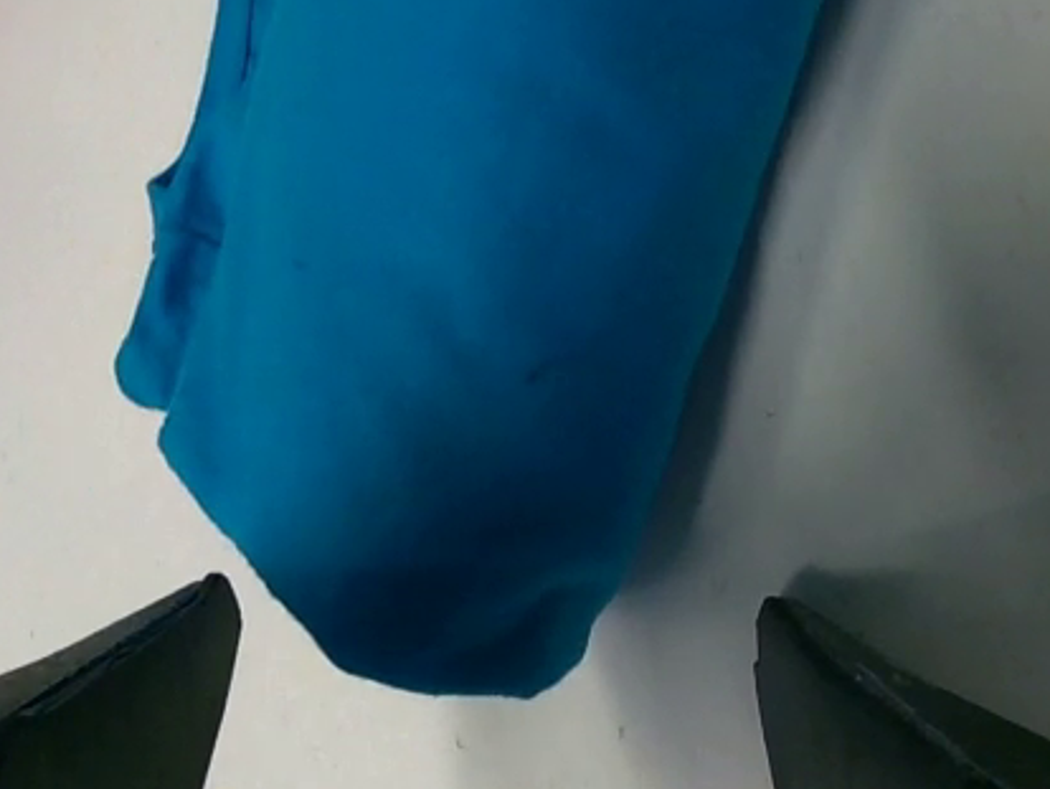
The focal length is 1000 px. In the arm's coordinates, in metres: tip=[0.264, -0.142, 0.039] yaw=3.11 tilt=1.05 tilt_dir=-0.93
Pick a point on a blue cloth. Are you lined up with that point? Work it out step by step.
Blue cloth: pixel (493, 156)
Spot straight below the gripper: (497, 611)
Error right in the image ≈ 0.011 m
Error up in the image ≈ 0.063 m
Image right, in the arm's axes = (cos(yaw), sin(yaw)) = (cos(3.11), sin(3.11)) = (-1.000, 0.032)
Image up, in the arm's axes = (-sin(yaw), cos(yaw)) = (-0.032, -1.000)
Move = error right × image right + error up × image up = 0.011 × (-1.000, 0.032) + 0.063 × (-0.032, -1.000) = (-0.013, -0.063) m
Target = tip + move = (0.264, -0.142) + (-0.013, -0.063) = (0.251, -0.205) m
Length of the move = √((-0.013)² + (-0.063)²) = 0.064 m
Lined up (within 0.02 m)? 0.064 ≥ 0.02, so no
